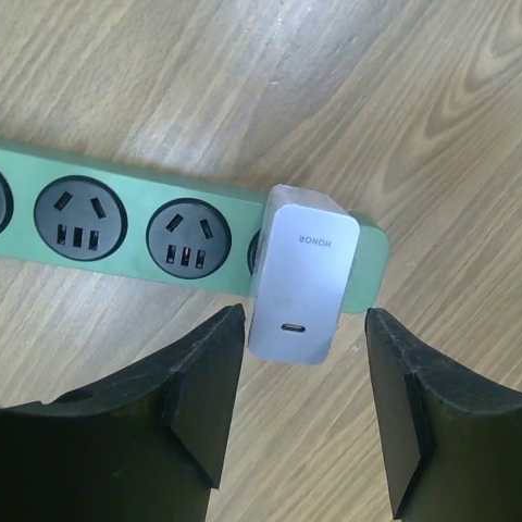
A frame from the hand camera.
<question>With the camera turned upside down around its lens axis, which side of the plug @ [308, 244] would the green power strip @ [29, 169] be on, right or left?</question>
<answer>Right</answer>
<question>If the arm adds an item to the right end of the row formed by the plug @ [308, 244] and the green power strip @ [29, 169], which one does it go next to, the green power strip @ [29, 169] or the plug @ [308, 244]?</question>
<answer>The plug</answer>
